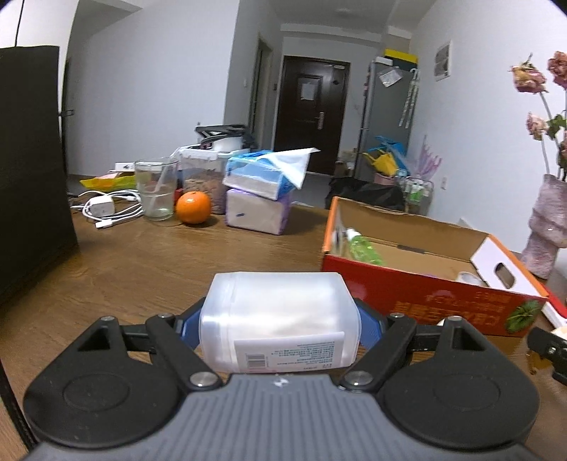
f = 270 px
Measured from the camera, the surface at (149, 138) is 265.0 cm away.
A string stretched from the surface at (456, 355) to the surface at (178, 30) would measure 329.9 cm.
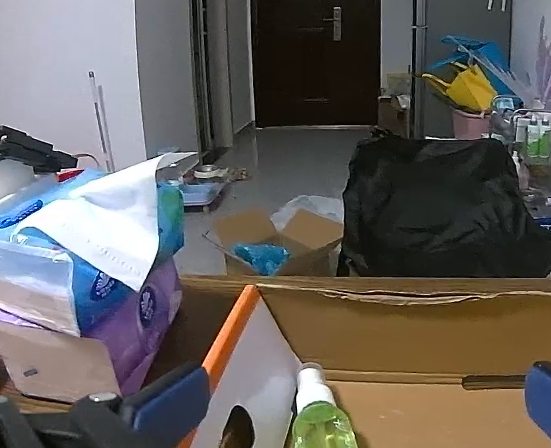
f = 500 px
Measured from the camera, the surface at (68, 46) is 244.0 cm away.
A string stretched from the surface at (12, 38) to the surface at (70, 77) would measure 49.2 cm.
